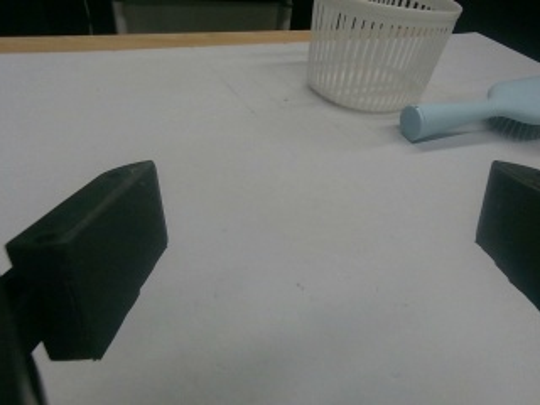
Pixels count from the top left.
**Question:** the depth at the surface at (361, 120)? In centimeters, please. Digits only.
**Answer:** 33.5

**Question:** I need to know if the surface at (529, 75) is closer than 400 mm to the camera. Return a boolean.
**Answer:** False

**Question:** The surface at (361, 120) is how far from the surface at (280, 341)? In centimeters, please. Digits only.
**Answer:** 23.4

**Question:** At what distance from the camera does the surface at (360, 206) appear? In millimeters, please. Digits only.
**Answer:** 242

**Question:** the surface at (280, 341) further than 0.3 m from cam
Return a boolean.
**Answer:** False

